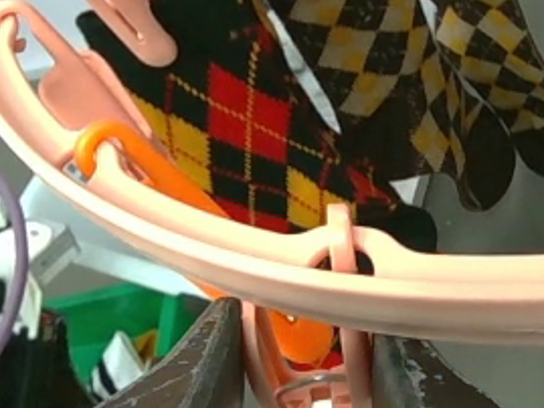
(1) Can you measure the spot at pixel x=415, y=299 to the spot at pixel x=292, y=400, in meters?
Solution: Straight line: 0.055 m.
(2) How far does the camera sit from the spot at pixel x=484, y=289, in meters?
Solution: About 0.104 m.
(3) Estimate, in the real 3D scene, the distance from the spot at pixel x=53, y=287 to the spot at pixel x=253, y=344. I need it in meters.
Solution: approx 0.628 m
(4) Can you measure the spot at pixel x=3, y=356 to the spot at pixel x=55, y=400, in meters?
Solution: About 0.051 m, straight-line.
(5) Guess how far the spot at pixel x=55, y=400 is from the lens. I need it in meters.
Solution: Roughly 0.528 m.
